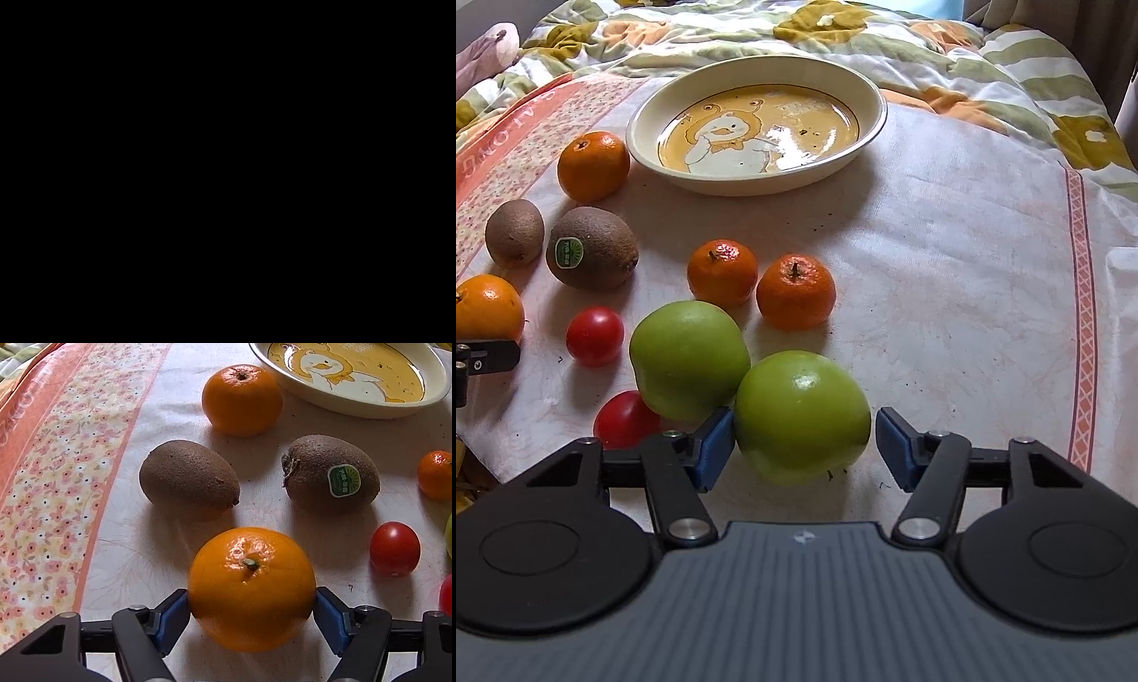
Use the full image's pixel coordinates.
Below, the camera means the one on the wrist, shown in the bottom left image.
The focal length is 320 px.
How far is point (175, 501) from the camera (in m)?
0.179
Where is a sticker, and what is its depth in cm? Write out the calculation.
Location: (331, 479)
Opposite edges: (341, 464), (347, 496)
Span in pixels = √((347 − 341)² + (496 − 464)²) = 33 px
Real span ≈ 1.9 cm
Depth = focal length × real span ÷ span in pixels = 320 × 1.9 ÷ 33 = 18.4 cm
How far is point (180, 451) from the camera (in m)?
0.183
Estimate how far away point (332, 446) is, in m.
0.179
